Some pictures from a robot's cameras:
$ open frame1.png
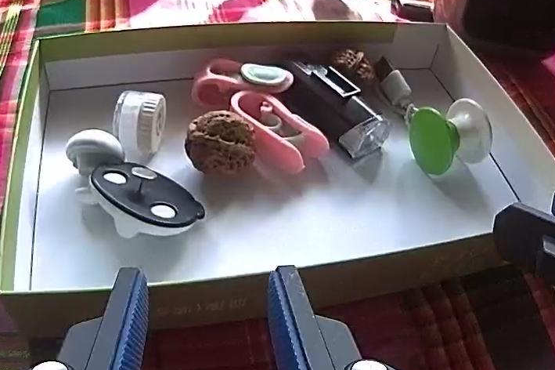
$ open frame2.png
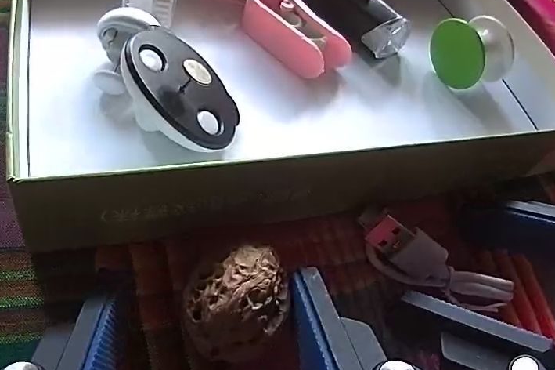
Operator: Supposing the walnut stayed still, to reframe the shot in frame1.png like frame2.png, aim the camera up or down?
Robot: up
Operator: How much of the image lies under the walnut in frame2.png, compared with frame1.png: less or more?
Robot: less
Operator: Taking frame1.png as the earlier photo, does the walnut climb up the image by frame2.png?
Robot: no
